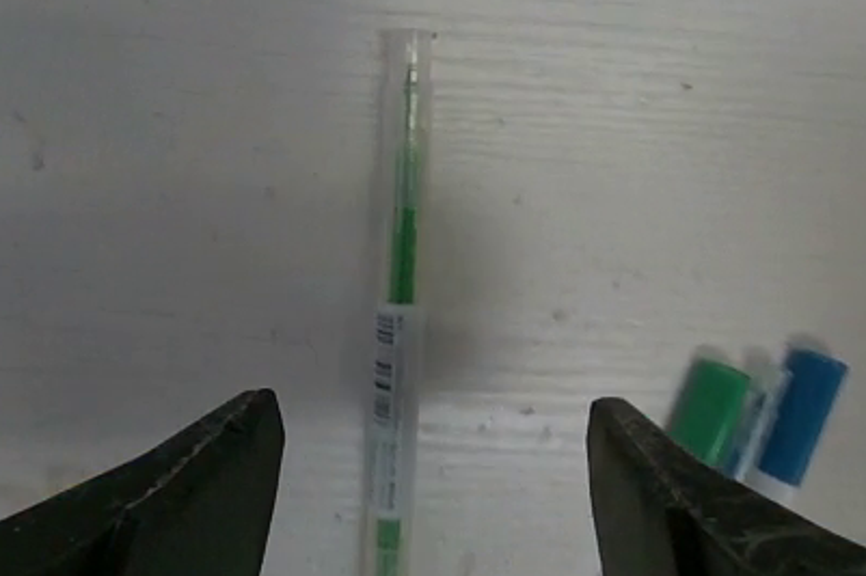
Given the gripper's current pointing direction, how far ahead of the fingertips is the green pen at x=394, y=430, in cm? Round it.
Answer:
2 cm.
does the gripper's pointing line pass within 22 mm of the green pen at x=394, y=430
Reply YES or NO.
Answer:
NO.
